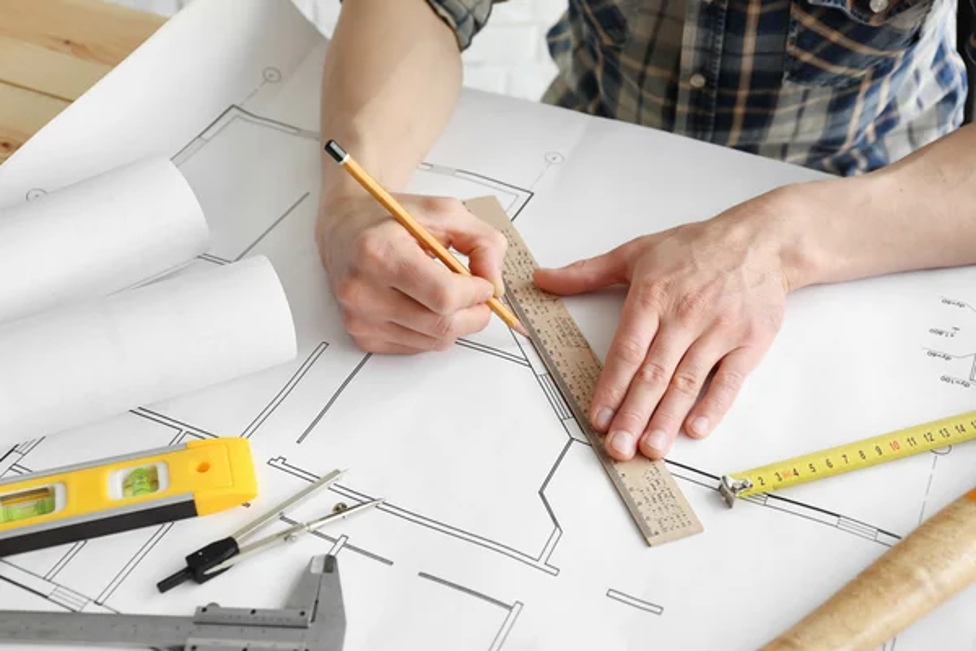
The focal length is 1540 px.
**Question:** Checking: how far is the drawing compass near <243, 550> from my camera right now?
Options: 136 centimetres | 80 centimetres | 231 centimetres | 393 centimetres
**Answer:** 80 centimetres

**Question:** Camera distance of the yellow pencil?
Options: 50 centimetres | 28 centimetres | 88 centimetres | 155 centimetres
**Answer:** 88 centimetres

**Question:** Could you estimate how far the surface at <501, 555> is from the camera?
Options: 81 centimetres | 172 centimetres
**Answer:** 81 centimetres

